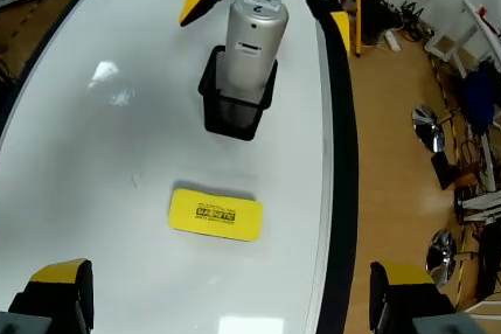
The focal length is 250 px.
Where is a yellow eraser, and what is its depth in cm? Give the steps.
Pixel: (197, 211)
Endpoints: (171, 208), (261, 222)
Span in pixels = sqrt((261 - 171)**2 + (222 - 208)**2) = 91 px
Real span ~ 10.8 cm
Distance from the camera = focal length * real span / span in pixels = 250 * 10.8 / 91 = 29.7 cm
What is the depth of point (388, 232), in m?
1.10
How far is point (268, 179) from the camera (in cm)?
33.0
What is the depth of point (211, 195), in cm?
29.0
